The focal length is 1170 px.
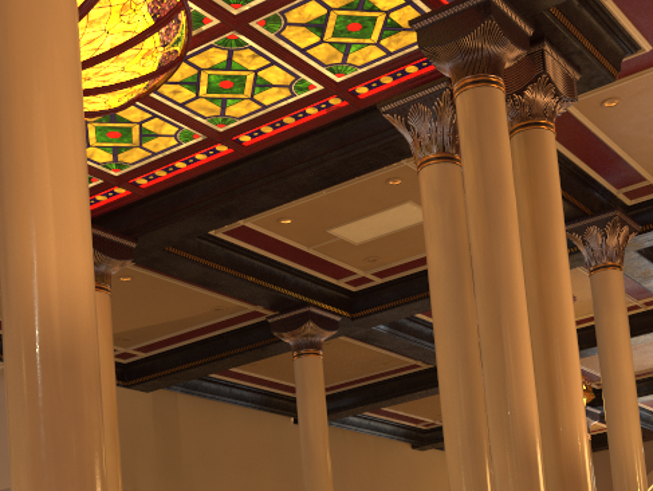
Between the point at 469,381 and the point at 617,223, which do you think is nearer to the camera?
the point at 469,381

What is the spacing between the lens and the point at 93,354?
15.3 feet

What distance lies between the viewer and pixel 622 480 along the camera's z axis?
37.6 ft

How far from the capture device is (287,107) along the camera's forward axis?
10.5m

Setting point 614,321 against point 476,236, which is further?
point 614,321

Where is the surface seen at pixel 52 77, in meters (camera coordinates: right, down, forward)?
(-1.06, -0.61, 4.97)

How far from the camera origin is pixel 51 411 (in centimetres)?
446

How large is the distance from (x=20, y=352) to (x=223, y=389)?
13.9 metres

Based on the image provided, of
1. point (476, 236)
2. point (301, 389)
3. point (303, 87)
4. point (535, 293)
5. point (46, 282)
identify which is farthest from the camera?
point (301, 389)

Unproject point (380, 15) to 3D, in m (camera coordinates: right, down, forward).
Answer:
(0.38, -1.64, 9.30)

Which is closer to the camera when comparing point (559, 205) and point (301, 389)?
point (559, 205)

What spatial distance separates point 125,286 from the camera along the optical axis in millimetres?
14206

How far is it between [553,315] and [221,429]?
421 inches

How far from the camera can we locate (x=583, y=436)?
27.4ft

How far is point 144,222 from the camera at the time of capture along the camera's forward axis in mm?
12002

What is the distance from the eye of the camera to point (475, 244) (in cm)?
822

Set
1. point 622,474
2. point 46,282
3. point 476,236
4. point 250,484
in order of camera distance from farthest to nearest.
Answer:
1. point 250,484
2. point 622,474
3. point 476,236
4. point 46,282

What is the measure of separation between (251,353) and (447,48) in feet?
26.4

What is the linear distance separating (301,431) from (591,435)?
12.2 m

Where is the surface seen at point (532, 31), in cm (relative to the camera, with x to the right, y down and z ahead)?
(147, -151, 897)

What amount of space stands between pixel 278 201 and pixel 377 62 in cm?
210

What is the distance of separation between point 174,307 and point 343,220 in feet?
10.4

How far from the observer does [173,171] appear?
1147 centimetres
